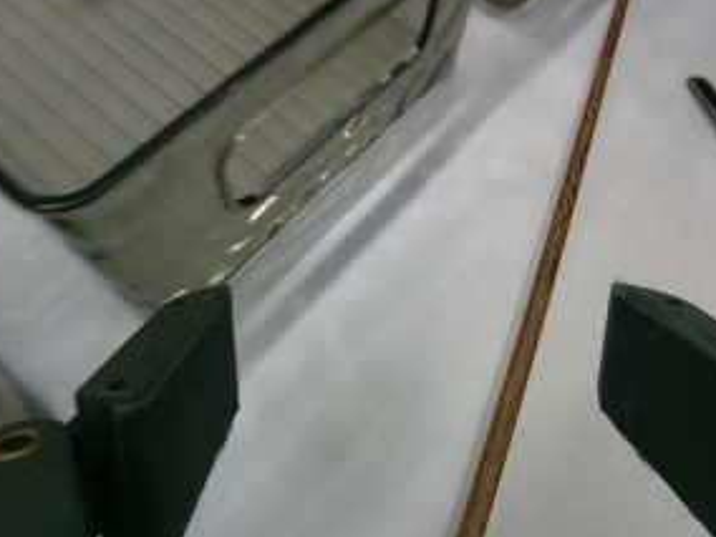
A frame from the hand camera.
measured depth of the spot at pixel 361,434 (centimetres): 16
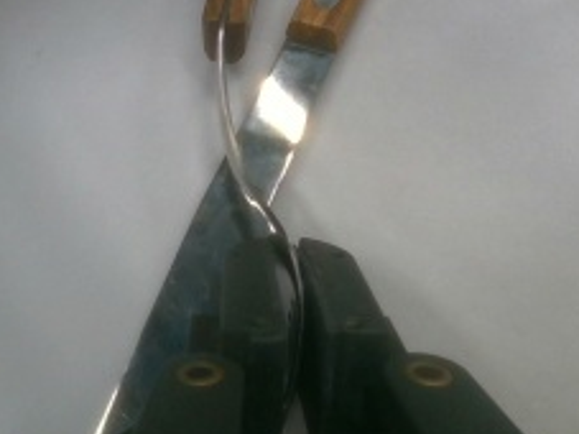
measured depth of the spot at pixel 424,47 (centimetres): 14
